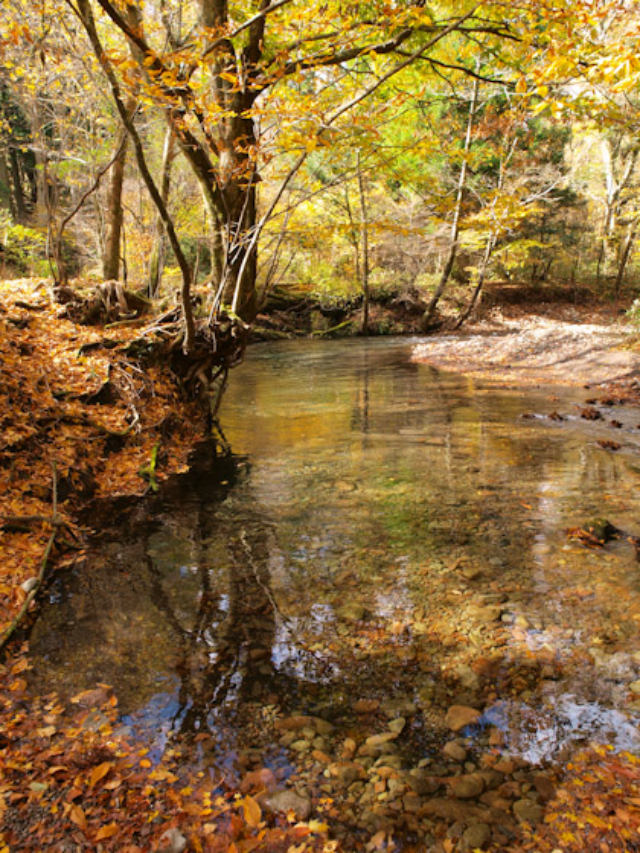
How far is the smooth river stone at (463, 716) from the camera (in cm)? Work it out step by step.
Opposite edges: (445, 717), (480, 717)
True size ≈ 18.3 cm
Size in the image = 480 - 445 = 35 px
Focal length ≈ 510 px
Depth = focal length × true size / size in the image = 510 × 18.3 / 35 = 266.7 cm
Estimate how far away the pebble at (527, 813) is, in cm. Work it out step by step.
Opposite edges: (512, 811), (542, 811)
True size ≈ 12.3 cm
Size in the image = 542 - 512 = 30 px
Depth = focal length × true size / size in the image = 510 × 12.3 / 30 = 209.1 cm
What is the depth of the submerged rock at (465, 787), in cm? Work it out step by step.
Opposite edges: (449, 785), (485, 785)
True size ≈ 16.0 cm
Size in the image = 485 - 449 = 36 px
Depth = focal length × true size / size in the image = 510 × 16.0 / 36 = 226.7 cm
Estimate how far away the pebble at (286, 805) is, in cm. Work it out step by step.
Opposite edges: (262, 799), (311, 814)
True size ≈ 22.0 cm
Size in the image = √((311 - 262)² + (814 - 799)²) = 51 px
Depth = focal length × true size / size in the image = 510 × 22.0 / 51 = 220.0 cm
